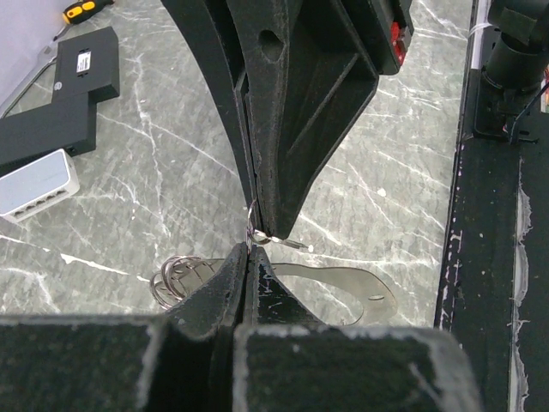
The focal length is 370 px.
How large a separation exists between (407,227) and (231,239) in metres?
0.20

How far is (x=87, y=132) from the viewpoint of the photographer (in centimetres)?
52.0

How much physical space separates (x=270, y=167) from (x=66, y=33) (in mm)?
749

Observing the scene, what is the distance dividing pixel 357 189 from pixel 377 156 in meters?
0.05

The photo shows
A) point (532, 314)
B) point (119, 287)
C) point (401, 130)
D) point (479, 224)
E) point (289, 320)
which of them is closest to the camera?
point (289, 320)

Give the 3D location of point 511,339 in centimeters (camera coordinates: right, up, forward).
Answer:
(21.4, -12.0, 33.4)

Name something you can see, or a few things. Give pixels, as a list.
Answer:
- thin silvery key [292, 245]

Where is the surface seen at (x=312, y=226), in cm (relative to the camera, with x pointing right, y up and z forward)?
(4.3, -2.3, 42.2)

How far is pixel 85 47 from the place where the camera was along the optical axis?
2.045 feet

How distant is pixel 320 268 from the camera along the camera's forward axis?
397mm

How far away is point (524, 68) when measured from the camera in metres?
0.42

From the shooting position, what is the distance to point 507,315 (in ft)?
1.13

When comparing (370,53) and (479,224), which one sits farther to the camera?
(479,224)

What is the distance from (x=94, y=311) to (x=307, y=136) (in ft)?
1.20

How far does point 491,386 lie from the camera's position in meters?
0.32

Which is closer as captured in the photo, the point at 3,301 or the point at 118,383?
the point at 118,383

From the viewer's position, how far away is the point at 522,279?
358mm

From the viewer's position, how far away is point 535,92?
448mm
